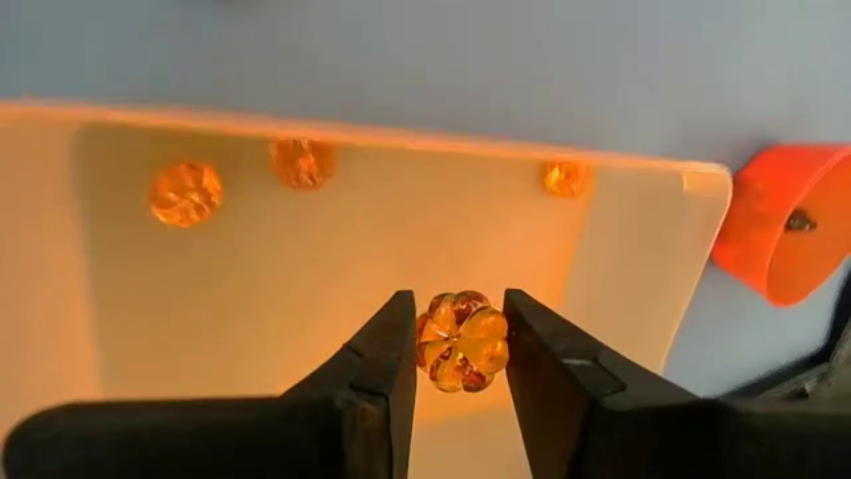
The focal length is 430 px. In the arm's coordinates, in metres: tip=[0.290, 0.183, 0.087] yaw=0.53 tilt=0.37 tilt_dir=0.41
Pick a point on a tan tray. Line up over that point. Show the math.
Tan tray: at (333, 240)
Where the gripper would land: (465, 311)
Offset right in the picture ≈ -0.018 m
Offset up in the picture ≈ -0.015 m, after correcting for the viewing angle (in raw pixels, the point is above the landing spot)
Picture right, in the arm's axes = (cos(yaw), sin(yaw)) = (cos(0.53), sin(0.53)) = (0.863, 0.506)
Picture up, in the arm's axes = (-sin(yaw), cos(yaw)) = (-0.506, 0.863)
Move = offset right × picture right + offset up × picture up = -0.018 × (0.863, 0.506) + (-0.015) × (-0.506, 0.863) = (-0.008, -0.022) m
Goal = tip + move = (0.290, 0.183) + (-0.008, -0.022) = (0.282, 0.161) m
Length of the move = √((-0.008)² + (-0.022)²) = 0.023 m
Already lined up (within 0.02 m)? 0.023 ≥ 0.02, so no
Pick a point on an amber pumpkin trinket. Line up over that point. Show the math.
Amber pumpkin trinket: at (463, 341)
Where the gripper would land: (465, 311)
Offset right in the picture ≈ -0.009 m
Offset up in the picture ≈ 0.005 m, after correcting for the viewing angle (in raw pixels, the point is below the landing spot)
Picture right, in the arm's axes = (cos(yaw), sin(yaw)) = (cos(0.53), sin(0.53)) = (0.863, 0.506)
Picture up, in the arm's axes = (-sin(yaw), cos(yaw)) = (-0.506, 0.863)
Move = offset right × picture right + offset up × picture up = -0.009 × (0.863, 0.506) + 0.005 × (-0.506, 0.863) = (-0.010, 0.000) m
Goal = tip + move = (0.290, 0.183) + (-0.010, 0.000) = (0.280, 0.183) m
Length of the move = √((-0.010)² + 0.000²) = 0.010 m
Already lined up (within 0.02 m)? 0.010 < 0.02, so yes
